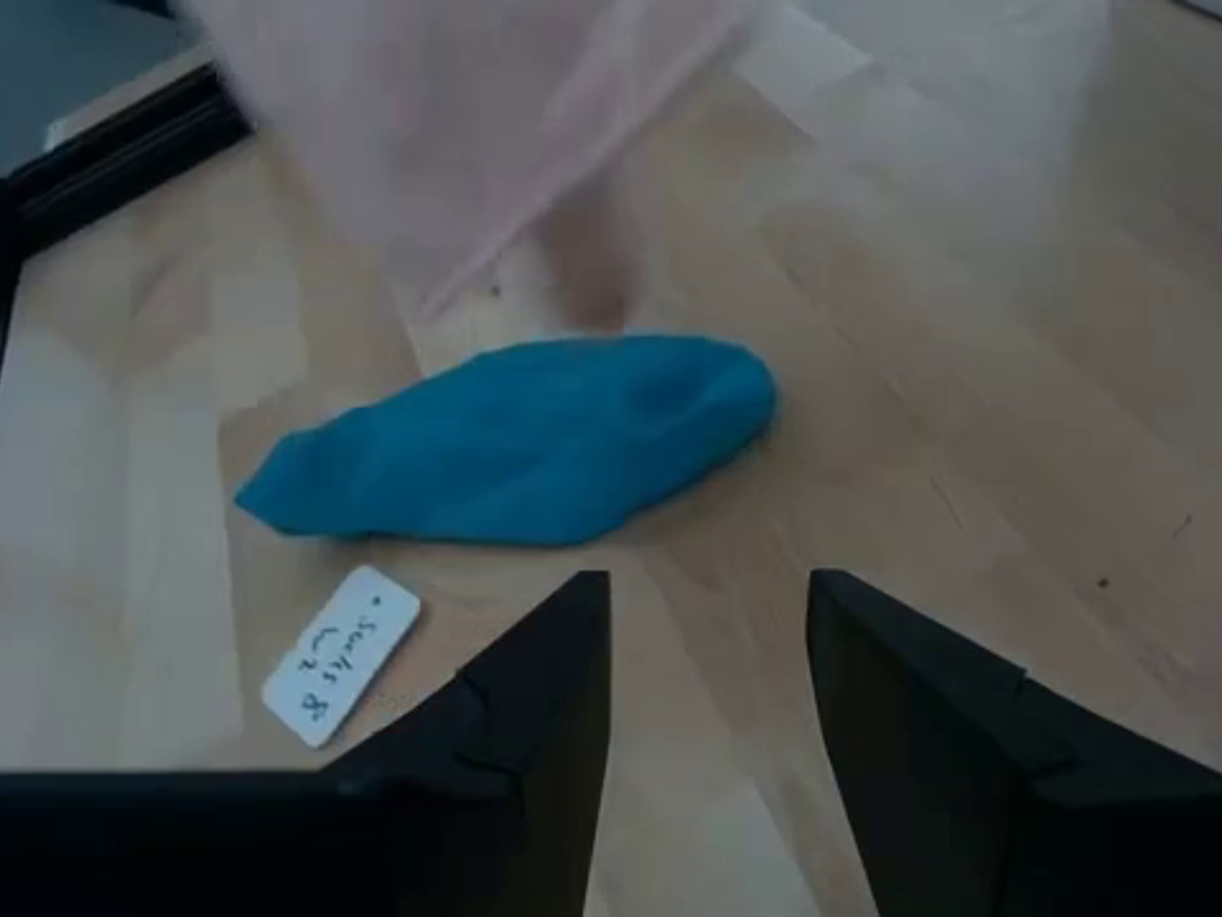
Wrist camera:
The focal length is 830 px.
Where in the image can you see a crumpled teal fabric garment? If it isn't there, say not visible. x=510, y=439
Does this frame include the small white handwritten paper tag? yep
